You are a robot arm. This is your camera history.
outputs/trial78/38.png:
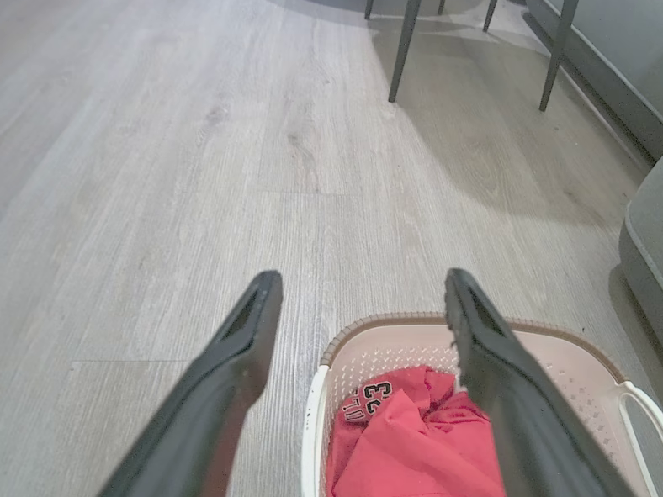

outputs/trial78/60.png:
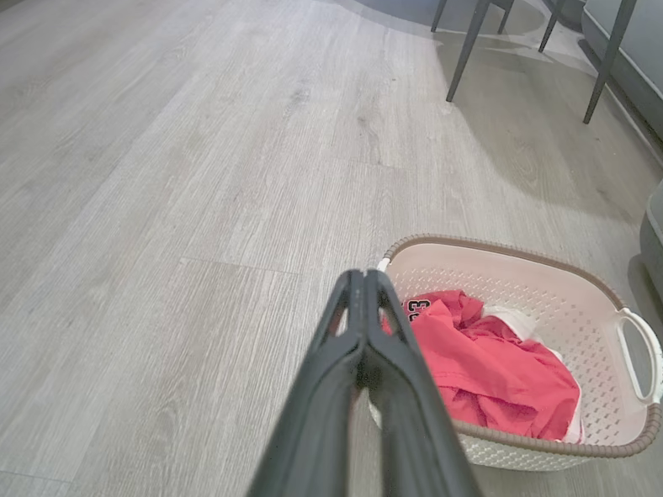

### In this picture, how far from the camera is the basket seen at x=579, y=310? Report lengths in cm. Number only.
49.7

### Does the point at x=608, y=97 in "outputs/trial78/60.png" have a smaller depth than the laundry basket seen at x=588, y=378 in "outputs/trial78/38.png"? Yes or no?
No.

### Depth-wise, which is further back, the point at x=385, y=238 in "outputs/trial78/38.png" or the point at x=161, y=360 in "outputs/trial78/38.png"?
point at x=385, y=238 in "outputs/trial78/38.png"

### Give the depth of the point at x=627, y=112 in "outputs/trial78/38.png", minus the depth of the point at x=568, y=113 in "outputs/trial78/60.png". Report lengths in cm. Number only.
-19.5

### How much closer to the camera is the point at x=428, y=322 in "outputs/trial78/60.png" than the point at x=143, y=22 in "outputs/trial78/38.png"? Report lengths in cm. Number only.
59.2

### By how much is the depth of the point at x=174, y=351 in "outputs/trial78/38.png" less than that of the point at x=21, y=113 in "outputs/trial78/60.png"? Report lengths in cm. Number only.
32.3

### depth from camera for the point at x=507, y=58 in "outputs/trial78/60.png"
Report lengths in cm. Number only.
125.4

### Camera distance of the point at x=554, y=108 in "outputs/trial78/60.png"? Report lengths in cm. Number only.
106.6

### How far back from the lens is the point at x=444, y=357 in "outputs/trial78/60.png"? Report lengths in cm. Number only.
48.5

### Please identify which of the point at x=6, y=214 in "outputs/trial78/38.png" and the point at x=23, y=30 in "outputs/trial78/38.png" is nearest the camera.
point at x=6, y=214 in "outputs/trial78/38.png"

